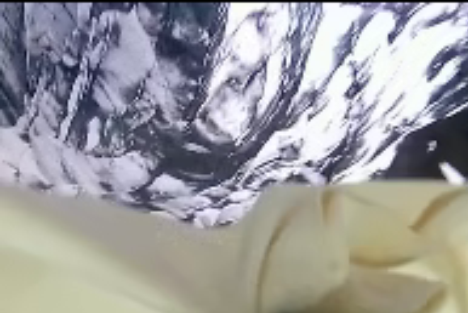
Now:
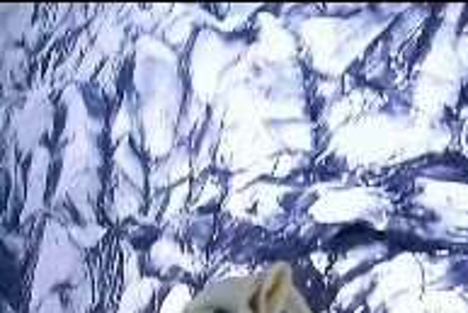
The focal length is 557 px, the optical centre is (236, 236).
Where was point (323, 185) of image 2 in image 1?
out of view
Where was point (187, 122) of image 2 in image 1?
out of view
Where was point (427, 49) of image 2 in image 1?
out of view
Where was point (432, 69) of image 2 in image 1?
out of view
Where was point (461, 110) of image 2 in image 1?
out of view
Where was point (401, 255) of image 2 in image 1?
out of view
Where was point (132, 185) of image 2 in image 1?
out of view
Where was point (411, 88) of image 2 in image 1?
out of view
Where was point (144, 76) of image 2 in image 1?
out of view
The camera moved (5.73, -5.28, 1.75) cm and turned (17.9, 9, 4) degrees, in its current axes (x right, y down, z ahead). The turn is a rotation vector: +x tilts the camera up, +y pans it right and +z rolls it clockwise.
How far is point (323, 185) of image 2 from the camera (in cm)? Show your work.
Match in image 1: out of view, so can't triangulate
Depth by eye ≈ 26.4 cm
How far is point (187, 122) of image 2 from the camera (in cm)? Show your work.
Match in image 1: out of view, so can't triangulate
Depth by eye ≈ 28.5 cm
